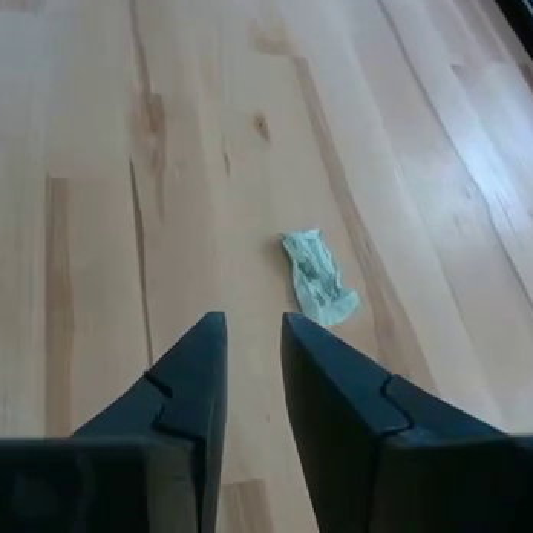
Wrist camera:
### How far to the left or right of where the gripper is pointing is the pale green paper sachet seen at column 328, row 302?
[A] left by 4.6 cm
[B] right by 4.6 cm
B

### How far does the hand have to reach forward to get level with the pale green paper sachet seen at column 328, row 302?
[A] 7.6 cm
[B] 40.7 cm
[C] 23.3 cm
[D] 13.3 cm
D

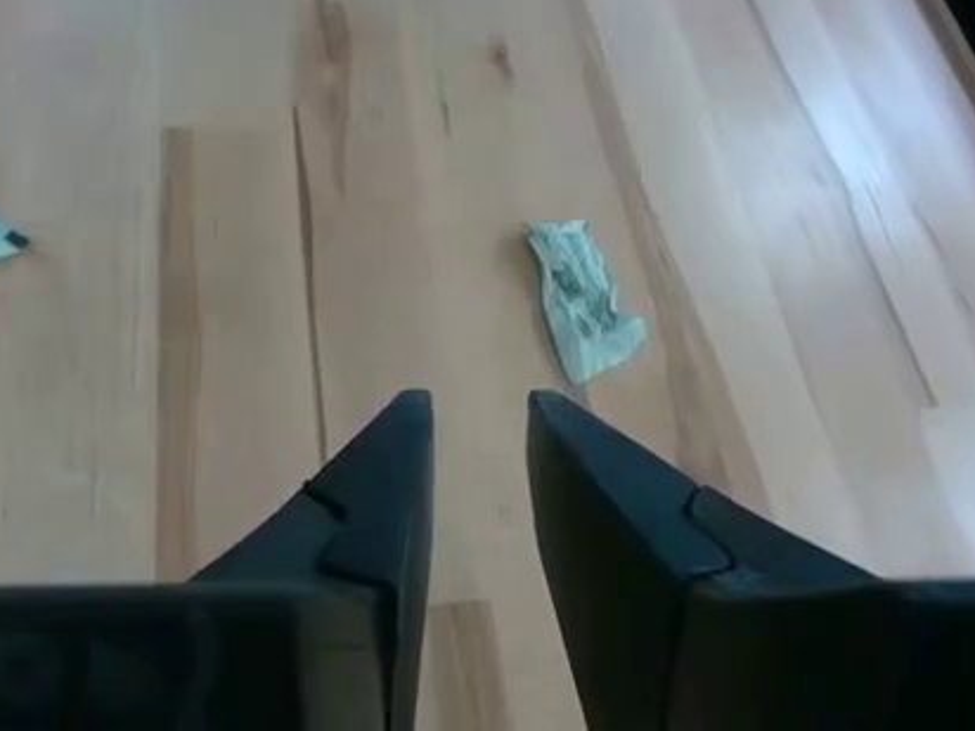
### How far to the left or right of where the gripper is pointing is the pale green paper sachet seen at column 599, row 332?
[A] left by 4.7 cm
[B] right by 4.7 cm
B

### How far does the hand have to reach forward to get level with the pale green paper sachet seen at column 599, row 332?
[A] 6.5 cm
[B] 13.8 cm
B

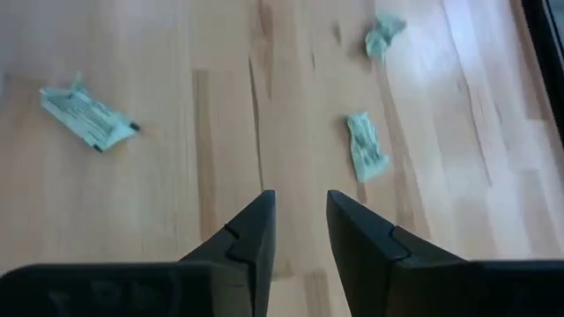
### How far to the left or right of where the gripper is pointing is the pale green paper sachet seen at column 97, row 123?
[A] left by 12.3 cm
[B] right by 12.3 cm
A

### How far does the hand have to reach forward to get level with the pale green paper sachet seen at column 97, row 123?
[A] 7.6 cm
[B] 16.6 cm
A

